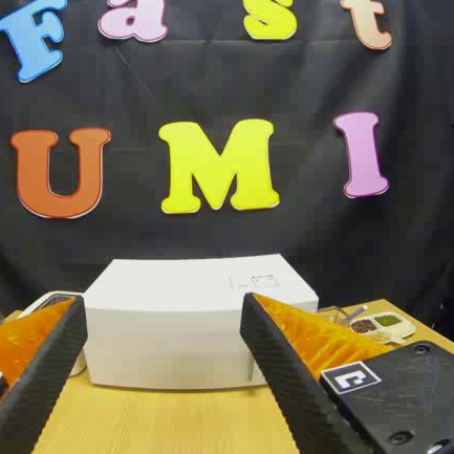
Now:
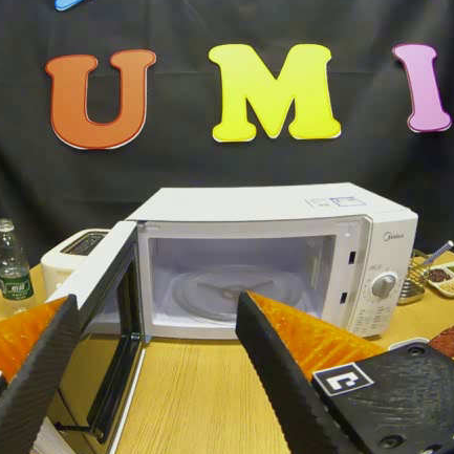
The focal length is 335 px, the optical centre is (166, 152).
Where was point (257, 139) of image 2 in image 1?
[201, 211]
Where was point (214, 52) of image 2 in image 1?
[164, 130]
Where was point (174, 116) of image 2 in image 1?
[127, 190]
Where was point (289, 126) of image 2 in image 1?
[231, 198]
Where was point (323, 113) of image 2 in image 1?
[263, 186]
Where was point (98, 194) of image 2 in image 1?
[62, 257]
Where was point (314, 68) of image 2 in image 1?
[256, 143]
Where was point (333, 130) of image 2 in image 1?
[272, 200]
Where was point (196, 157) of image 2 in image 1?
[147, 226]
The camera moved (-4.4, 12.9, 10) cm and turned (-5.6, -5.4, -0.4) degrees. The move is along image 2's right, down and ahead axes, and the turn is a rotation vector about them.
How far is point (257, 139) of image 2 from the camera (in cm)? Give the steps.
Match in image 1: (201, 211)
Lens distortion: too large to triangulate
Depth by eye ≈ 82.1 cm
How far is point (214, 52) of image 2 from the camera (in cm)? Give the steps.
Match in image 1: (164, 130)
Lens distortion: too large to triangulate
Depth by eye ≈ 83.0 cm
